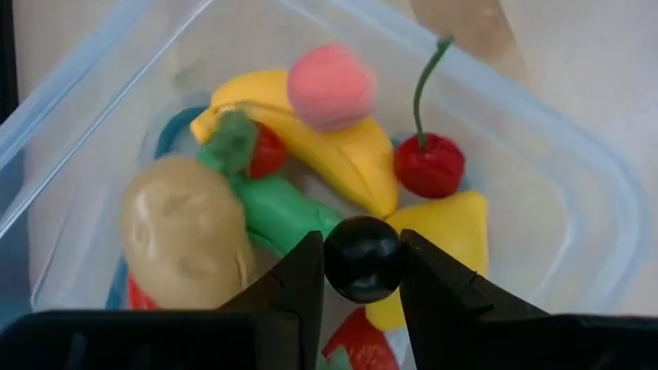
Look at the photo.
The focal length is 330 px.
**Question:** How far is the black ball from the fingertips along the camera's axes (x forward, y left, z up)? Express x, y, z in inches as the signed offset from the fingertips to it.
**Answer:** (-0.8, 0.0, 0.0)

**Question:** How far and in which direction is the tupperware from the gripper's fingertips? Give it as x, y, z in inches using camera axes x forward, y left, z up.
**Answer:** (3.3, 4.1, 4.0)

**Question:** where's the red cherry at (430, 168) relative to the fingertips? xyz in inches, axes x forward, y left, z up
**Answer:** (0.4, -1.0, 1.0)

